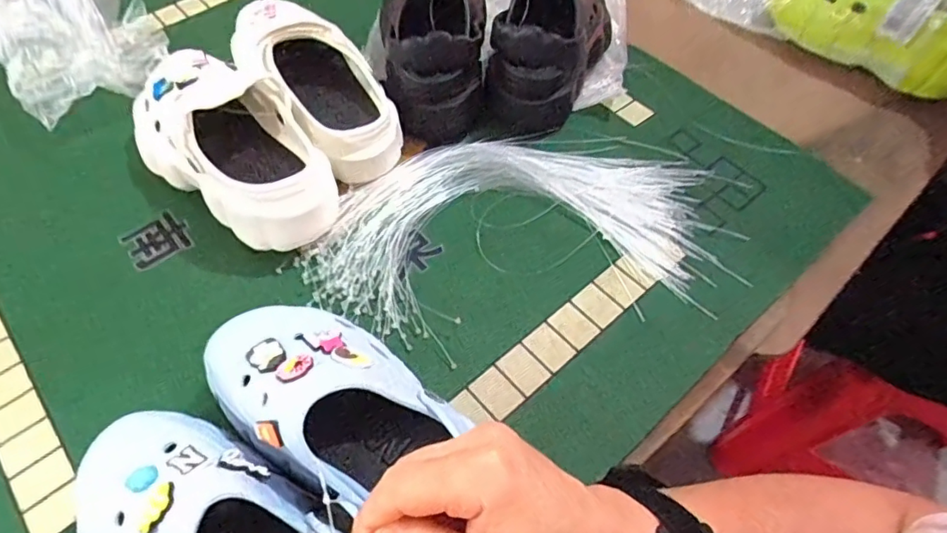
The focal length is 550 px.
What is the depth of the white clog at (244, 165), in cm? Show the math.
Edges: (148, 77), (335, 221)
True size ≈ 22.5 cm
Size in the image = √((335 − 148)² + (221 − 77)²) = 236 px
Depth = focal length × true size / size in the image = 550 × 22.5 / 236 = 52.4 cm
